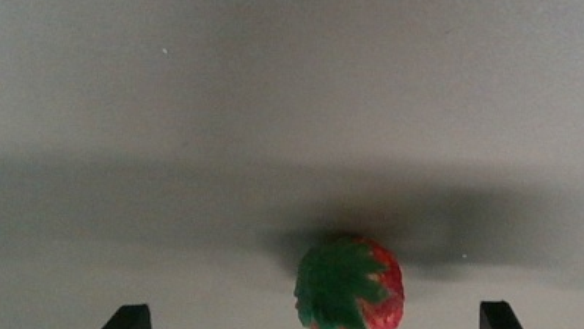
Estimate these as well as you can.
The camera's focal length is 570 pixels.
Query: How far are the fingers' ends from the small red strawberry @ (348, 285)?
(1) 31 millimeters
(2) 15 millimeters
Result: 2
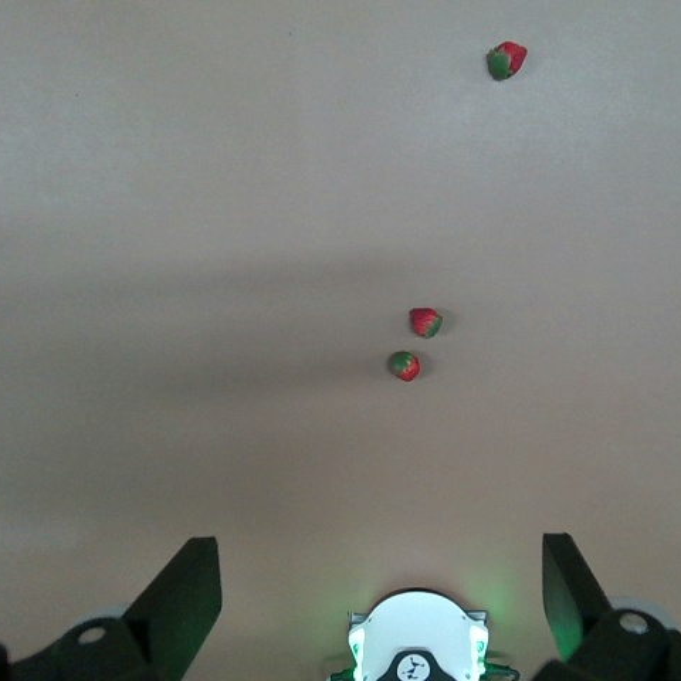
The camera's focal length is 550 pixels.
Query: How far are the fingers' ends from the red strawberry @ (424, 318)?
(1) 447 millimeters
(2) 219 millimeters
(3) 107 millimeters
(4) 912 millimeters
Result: 1
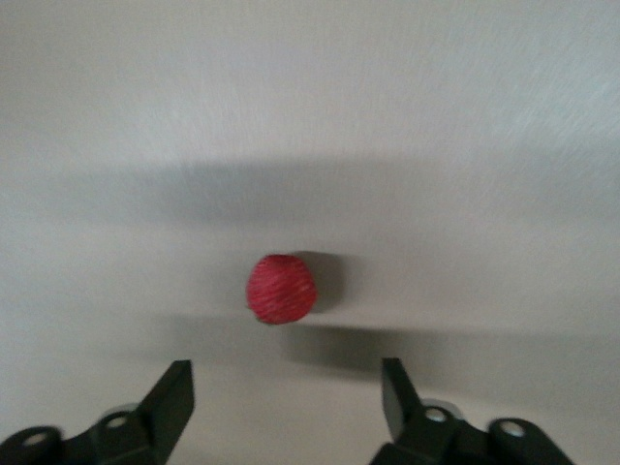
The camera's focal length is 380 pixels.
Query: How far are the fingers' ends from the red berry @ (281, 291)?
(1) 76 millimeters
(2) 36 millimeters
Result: 2
